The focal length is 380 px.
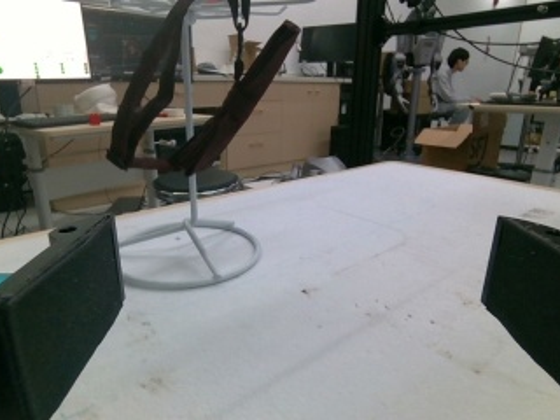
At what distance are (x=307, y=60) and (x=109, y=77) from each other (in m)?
2.276

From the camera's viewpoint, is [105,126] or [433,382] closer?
[433,382]

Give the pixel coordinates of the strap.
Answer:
[231,118]

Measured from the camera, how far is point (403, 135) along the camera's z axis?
147.10 inches

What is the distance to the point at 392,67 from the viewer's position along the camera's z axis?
3.591m

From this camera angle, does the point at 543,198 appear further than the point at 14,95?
No

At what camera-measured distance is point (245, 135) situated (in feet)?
10.115

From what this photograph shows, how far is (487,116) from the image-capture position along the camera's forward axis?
2321 mm

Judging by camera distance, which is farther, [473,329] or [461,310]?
[461,310]

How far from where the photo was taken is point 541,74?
6.722ft

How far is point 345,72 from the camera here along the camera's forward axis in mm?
3678

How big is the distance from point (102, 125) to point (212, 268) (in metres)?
1.308

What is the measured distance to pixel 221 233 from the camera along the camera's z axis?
393 millimetres

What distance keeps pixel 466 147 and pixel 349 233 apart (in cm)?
215.8

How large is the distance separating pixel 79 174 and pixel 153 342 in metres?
1.782

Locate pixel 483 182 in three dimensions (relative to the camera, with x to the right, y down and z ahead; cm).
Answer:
(32.1, -4.3, 61.0)

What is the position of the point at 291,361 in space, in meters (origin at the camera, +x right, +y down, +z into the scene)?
(0.006, 0.086, 0.216)

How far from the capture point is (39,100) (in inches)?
71.18
